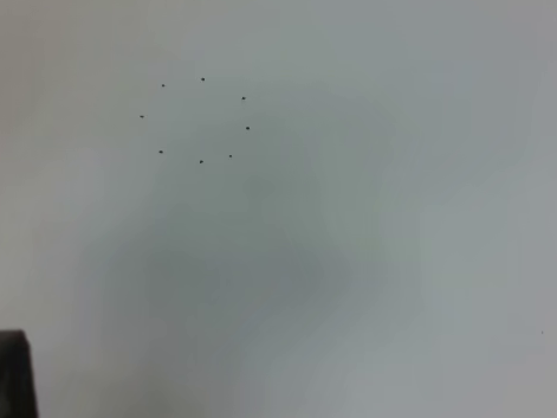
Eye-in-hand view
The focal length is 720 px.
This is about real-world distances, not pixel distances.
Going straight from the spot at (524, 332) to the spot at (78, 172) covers 28cm.
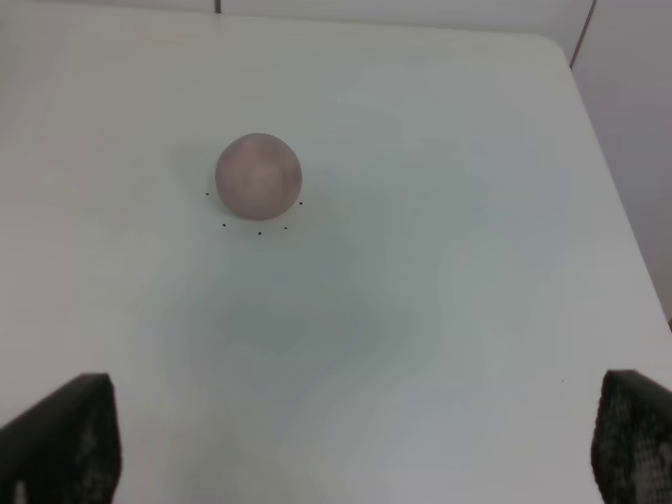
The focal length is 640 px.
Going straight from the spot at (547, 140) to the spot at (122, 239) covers 37cm.
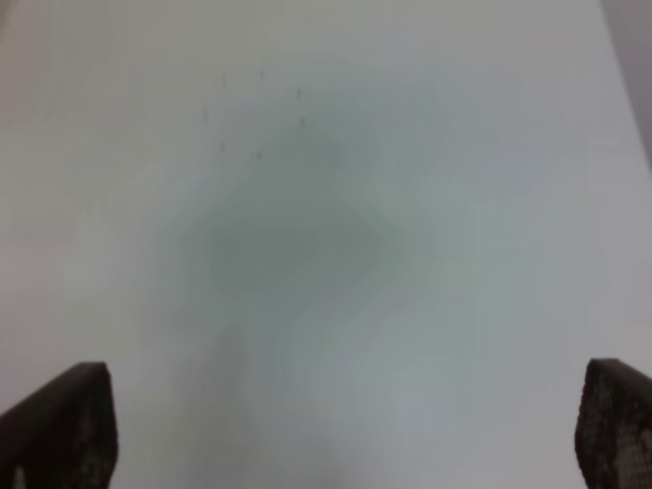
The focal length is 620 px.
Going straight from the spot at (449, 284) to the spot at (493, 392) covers 7cm.
